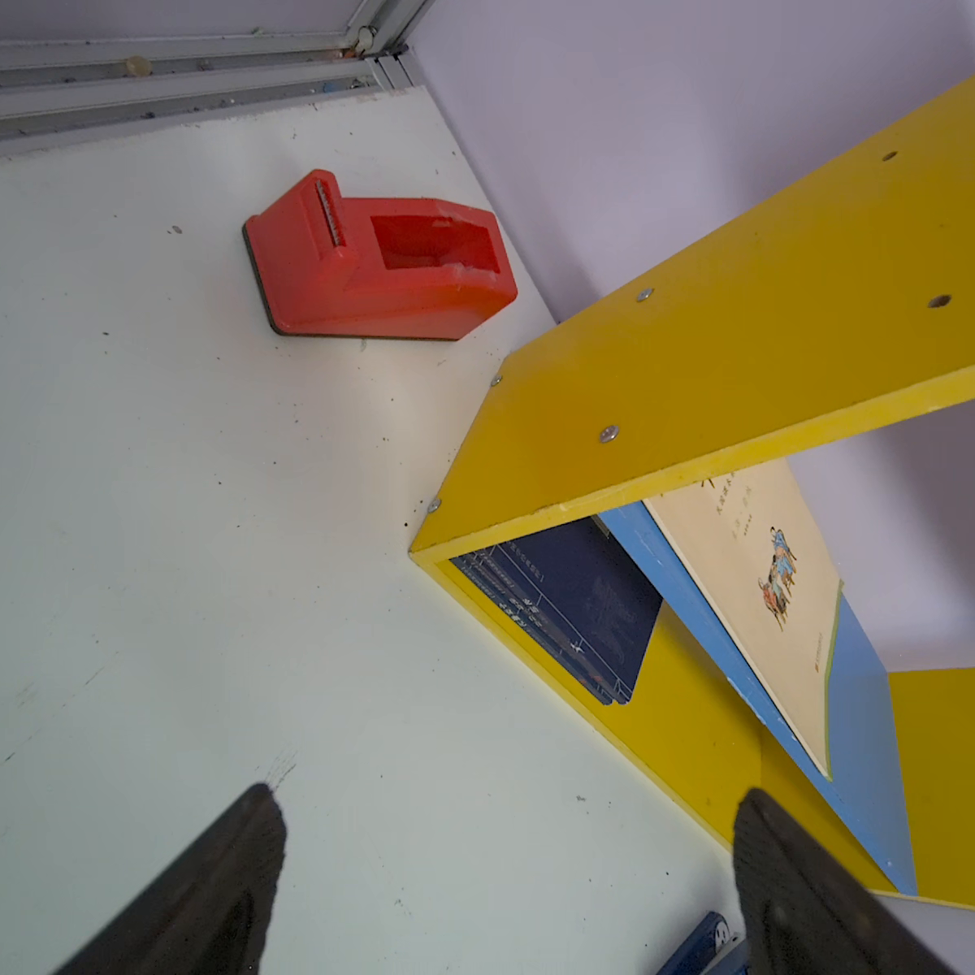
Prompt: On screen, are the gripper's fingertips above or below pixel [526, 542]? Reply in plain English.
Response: The gripper's fingertips appear below pixel [526, 542] in the 2D image.

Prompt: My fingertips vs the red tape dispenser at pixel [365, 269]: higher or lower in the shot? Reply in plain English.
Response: In the shot, the fingertips appear lower than the red tape dispenser at pixel [365, 269].

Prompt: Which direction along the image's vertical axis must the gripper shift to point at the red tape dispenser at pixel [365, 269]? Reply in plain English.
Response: In the picture, up.

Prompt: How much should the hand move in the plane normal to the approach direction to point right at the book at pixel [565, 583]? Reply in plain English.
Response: Shift 1.7 in to the right and 5.4 in down.

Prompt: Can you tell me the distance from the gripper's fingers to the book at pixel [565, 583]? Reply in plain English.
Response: About 11.7 in from the book at pixel [565, 583].

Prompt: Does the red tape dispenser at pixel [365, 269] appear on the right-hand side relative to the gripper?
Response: No

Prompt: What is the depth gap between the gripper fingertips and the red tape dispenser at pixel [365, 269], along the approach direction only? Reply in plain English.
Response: 10.3 in.

